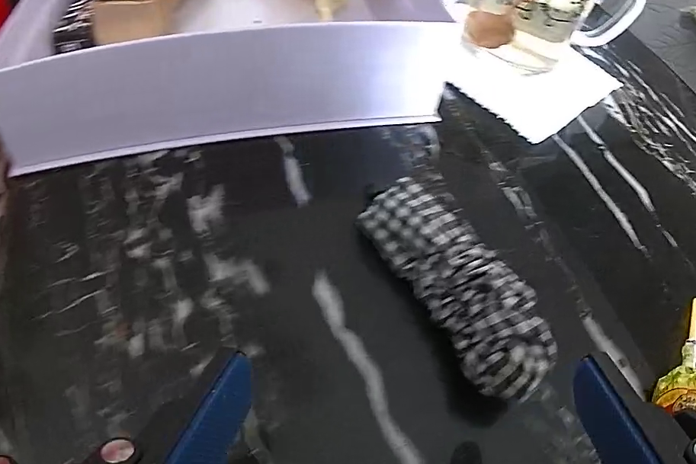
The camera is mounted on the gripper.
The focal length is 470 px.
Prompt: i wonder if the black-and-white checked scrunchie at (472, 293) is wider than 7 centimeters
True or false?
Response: false

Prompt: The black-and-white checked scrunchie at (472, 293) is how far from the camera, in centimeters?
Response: 15 centimeters

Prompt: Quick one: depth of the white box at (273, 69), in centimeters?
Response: 19 centimeters

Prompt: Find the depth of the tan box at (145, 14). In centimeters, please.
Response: 21 centimeters

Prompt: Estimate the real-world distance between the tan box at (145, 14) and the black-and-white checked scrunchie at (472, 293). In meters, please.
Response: 0.22 meters

